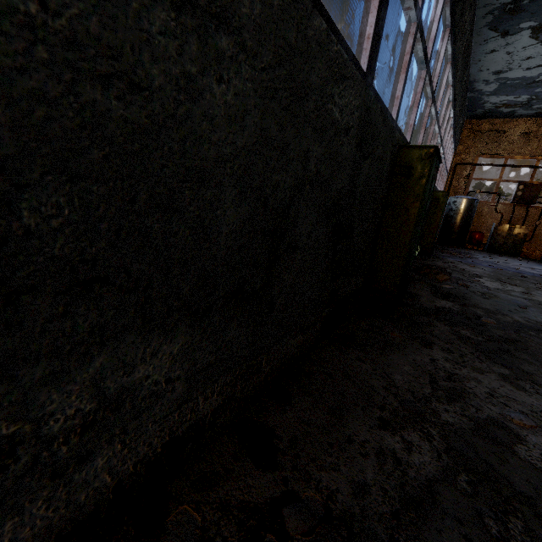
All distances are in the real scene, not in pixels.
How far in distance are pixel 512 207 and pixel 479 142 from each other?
3962mm

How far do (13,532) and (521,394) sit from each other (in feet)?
12.5

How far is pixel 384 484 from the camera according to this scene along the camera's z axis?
164cm

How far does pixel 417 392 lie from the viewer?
8.28 feet

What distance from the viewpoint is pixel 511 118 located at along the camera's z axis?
1411cm

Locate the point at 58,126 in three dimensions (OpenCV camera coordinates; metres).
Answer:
(-0.56, -0.38, 0.72)

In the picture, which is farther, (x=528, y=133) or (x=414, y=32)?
(x=528, y=133)

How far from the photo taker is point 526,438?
2.15 meters

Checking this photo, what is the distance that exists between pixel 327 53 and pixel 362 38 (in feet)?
3.26

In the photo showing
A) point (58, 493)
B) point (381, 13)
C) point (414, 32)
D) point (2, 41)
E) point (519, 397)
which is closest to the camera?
point (2, 41)

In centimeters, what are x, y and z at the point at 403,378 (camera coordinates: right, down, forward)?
(132, 108, 270)

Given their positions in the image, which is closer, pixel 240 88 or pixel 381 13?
pixel 240 88

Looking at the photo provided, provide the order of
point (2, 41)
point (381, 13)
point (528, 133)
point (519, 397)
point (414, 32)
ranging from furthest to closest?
point (528, 133), point (414, 32), point (519, 397), point (381, 13), point (2, 41)

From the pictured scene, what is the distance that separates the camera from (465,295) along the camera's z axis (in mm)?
5957

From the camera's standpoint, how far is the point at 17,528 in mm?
889

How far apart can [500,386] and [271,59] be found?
3544mm

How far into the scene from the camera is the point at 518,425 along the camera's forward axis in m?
2.27

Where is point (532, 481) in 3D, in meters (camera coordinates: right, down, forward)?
(1.72, 1.39, 1.79)

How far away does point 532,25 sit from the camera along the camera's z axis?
24.5ft

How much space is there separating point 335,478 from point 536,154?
19359 mm

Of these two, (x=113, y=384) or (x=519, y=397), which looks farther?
(x=519, y=397)

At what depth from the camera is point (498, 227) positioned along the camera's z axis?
1435cm

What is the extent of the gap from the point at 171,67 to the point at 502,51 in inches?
503
